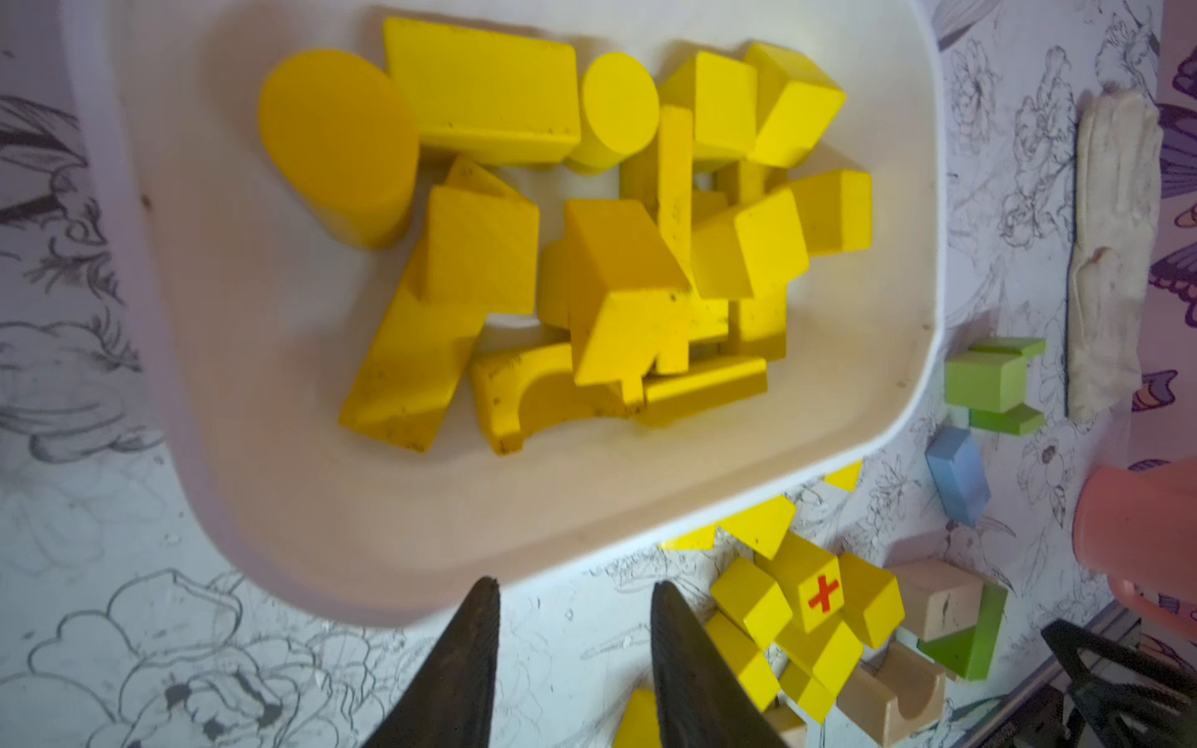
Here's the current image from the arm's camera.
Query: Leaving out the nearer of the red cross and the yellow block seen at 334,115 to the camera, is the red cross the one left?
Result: yes
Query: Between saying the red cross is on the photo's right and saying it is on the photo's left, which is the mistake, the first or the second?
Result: the second
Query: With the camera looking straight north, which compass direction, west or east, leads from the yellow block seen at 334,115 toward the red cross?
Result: east
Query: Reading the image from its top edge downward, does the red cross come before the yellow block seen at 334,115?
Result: no
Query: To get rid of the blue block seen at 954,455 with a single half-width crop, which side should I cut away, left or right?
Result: right
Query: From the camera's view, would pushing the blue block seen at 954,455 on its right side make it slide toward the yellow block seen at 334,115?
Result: yes
